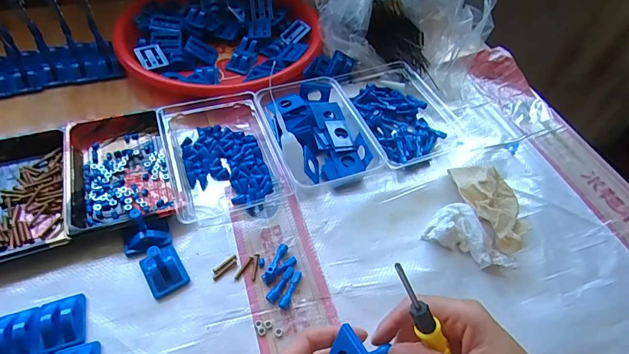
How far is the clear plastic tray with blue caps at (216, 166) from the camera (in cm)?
43.9
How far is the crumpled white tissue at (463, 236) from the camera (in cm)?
38.5
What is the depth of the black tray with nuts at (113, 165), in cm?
41.7
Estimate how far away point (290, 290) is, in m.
0.35
